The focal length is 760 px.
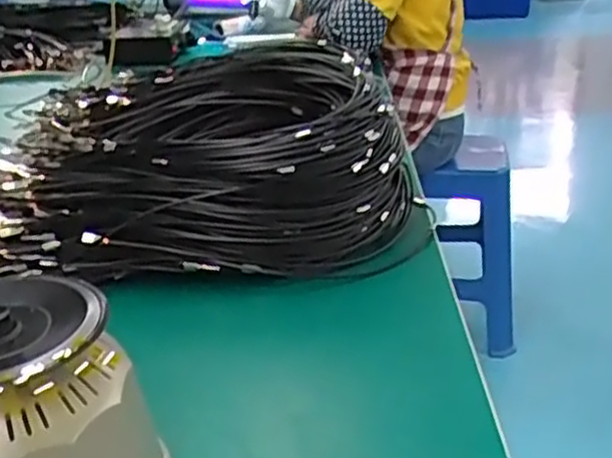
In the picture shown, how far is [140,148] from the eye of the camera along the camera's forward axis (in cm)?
75.9

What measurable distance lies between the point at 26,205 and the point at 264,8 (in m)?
1.38

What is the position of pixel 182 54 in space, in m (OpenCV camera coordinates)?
(-0.292, -0.415, 1.802)

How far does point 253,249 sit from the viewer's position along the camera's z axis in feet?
2.38

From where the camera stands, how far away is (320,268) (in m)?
0.75

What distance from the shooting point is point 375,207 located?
794mm

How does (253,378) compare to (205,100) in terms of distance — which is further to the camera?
(205,100)

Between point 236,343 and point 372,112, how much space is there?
29.4 cm

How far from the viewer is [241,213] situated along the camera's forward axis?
0.73 m

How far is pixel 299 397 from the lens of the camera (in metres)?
0.57

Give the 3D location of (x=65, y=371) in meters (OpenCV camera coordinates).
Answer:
(-0.116, 0.069, 0.366)

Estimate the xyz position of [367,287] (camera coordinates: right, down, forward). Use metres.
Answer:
(0.059, 0.057, 0.736)

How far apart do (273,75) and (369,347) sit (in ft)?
1.29

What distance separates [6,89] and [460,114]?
100.5 centimetres

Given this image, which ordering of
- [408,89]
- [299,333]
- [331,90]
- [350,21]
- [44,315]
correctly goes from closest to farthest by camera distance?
[44,315]
[299,333]
[331,90]
[350,21]
[408,89]

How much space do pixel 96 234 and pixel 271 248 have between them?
0.548ft

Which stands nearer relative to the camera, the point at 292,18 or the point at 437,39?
the point at 437,39

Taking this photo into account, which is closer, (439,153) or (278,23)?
(439,153)

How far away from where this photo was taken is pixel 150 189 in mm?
737

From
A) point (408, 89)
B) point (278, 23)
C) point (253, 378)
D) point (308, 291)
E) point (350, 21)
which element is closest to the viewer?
point (253, 378)

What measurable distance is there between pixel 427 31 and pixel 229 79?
33.22 inches

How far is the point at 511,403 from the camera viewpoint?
1922 mm

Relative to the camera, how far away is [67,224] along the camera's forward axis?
0.76 metres
